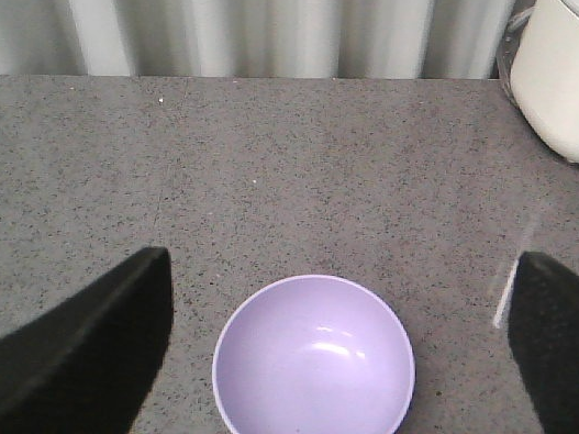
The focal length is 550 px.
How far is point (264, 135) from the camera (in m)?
0.628
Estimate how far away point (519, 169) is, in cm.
61.3
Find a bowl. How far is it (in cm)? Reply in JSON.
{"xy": [314, 356], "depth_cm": 41.3}
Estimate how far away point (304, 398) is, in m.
0.392
